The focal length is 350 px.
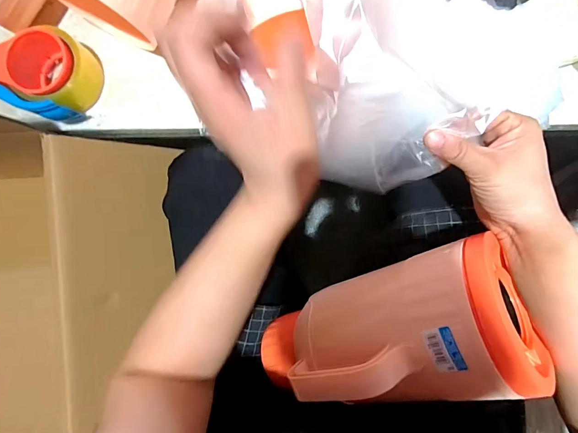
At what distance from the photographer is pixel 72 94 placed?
1.522 feet

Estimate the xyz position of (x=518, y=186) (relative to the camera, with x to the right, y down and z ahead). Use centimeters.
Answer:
(17.9, -2.4, 25.7)

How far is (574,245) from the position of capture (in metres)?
0.254

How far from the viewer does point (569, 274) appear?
259 millimetres

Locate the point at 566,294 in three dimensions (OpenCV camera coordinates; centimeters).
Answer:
(22.7, 6.3, 26.5)

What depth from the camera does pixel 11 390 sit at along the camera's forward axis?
86.5 centimetres

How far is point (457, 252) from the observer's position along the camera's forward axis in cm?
28.0

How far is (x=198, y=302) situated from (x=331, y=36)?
0.748 ft

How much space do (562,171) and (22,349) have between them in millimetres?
1406

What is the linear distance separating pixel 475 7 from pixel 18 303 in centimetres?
111.0

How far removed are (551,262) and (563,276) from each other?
0.015 m

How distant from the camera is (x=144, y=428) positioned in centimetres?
25.6

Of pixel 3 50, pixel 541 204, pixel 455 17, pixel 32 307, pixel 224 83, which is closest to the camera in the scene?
pixel 224 83

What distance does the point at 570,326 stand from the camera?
0.269 m

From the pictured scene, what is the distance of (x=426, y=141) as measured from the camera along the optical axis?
10.87 inches

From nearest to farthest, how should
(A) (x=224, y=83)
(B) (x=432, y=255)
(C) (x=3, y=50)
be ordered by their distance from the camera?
(A) (x=224, y=83) → (B) (x=432, y=255) → (C) (x=3, y=50)

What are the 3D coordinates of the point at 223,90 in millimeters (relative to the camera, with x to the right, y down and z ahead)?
(-37, -73, 205)

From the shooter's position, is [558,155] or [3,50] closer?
[3,50]

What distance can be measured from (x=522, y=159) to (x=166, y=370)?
0.328 m

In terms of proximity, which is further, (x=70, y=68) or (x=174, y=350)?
(x=70, y=68)

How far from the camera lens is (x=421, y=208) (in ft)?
1.276

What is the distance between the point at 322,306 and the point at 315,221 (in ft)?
2.344

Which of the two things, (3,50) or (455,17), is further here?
(3,50)
